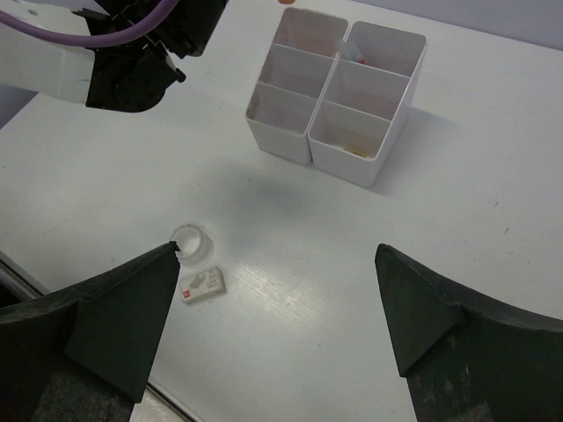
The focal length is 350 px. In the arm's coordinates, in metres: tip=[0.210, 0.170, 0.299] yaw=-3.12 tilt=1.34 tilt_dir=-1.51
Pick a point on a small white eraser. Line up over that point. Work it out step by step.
Small white eraser: pixel (206, 285)
Where the gripper would land: (326, 335)
Offset right in the picture: about -0.147 m
Offset up in the picture: about 0.060 m
Picture right, in the arm's axes = (cos(yaw), sin(yaw)) = (cos(-3.12), sin(-3.12)) = (-1.000, -0.022)
Picture up, in the arm's axes = (-sin(yaw), cos(yaw)) = (0.022, -1.000)
Move = offset right * picture right + offset up * picture up = -0.147 * (-1.000, -0.022) + 0.060 * (0.022, -1.000) = (0.148, -0.057) m
New position = tip + move = (0.210, 0.170) + (0.148, -0.057) = (0.358, 0.113) m
Distance to move = sqrt(0.148^2 + (-0.057)^2) = 0.159 m
Lined up already (within 0.02 m)? 0.159 >= 0.02, so no
